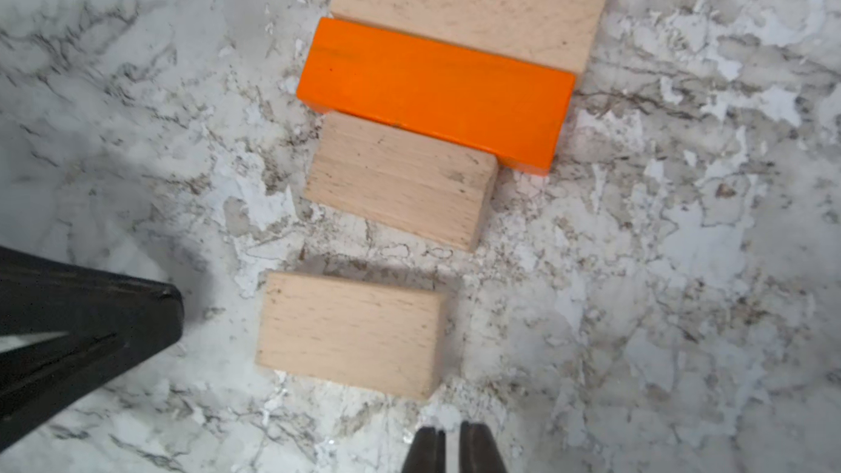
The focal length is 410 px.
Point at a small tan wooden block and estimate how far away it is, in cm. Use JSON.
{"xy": [516, 9], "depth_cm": 12.7}
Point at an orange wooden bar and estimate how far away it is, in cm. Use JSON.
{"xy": [480, 100], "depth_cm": 12.6}
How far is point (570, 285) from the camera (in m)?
0.128
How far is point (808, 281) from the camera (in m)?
0.117
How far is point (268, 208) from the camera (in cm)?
15.0
